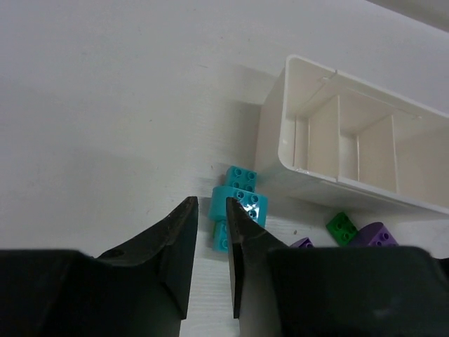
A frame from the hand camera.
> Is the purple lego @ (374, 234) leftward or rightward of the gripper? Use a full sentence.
The lateral correction needed for the purple lego @ (374, 234) is to the right.
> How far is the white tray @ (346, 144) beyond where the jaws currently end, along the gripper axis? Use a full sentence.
Looking down the gripper's axis, the fingertips are behind the white tray by 210 millimetres.
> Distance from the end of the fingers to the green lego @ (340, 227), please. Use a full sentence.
The gap from the gripper tips to the green lego @ (340, 227) is around 262 millimetres.
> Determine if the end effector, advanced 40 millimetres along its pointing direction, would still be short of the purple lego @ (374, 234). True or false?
true
